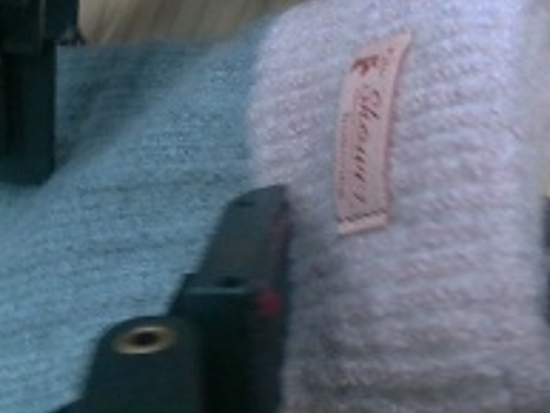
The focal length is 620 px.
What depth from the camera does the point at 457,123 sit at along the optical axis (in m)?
0.082

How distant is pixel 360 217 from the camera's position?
0.087 metres

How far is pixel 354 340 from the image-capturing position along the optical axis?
8.3cm

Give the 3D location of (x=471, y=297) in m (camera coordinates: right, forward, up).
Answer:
(0.024, 0.074, -0.011)

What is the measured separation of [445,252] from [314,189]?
25 millimetres

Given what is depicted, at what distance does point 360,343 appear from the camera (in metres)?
0.082

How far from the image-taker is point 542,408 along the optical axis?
0.070m

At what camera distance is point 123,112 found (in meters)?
0.160

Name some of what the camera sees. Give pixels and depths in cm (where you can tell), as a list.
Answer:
- small salmon label (366, 135)
- pink ribbed cuff (428, 252): 7.9 cm

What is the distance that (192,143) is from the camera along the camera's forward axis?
0.130 metres

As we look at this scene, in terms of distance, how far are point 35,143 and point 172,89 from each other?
0.035 m

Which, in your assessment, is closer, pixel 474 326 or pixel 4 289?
pixel 474 326

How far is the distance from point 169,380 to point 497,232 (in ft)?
0.139

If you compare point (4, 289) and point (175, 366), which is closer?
point (175, 366)

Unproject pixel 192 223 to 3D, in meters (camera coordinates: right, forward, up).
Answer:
(-0.015, 0.121, -0.003)

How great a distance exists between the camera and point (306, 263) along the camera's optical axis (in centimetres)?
9.2

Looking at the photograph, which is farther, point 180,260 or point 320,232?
point 180,260
